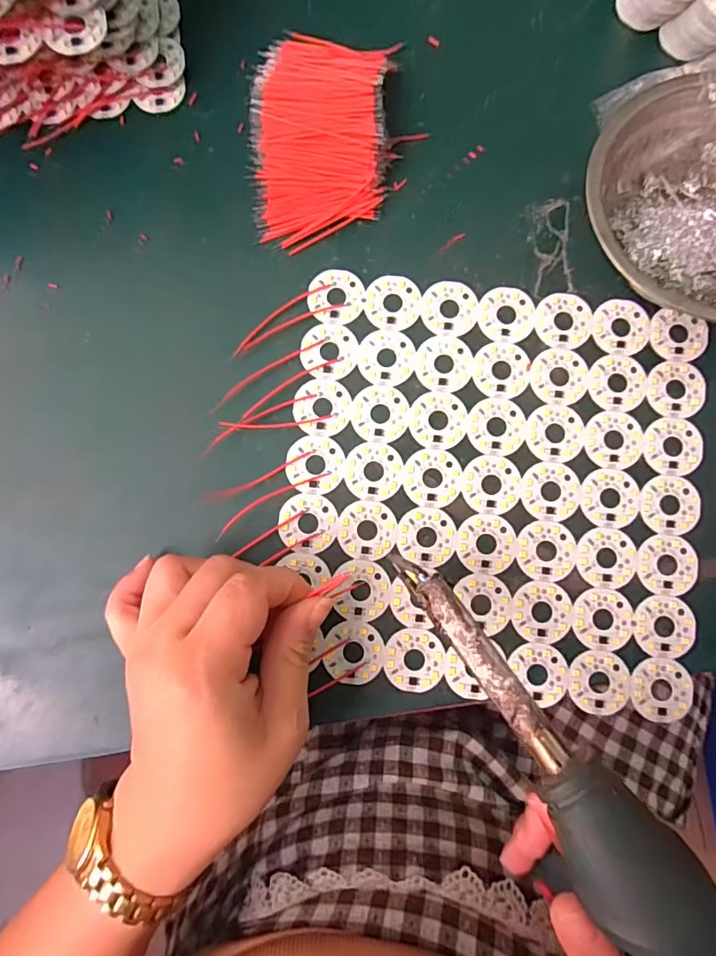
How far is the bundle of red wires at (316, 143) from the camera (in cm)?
27.1
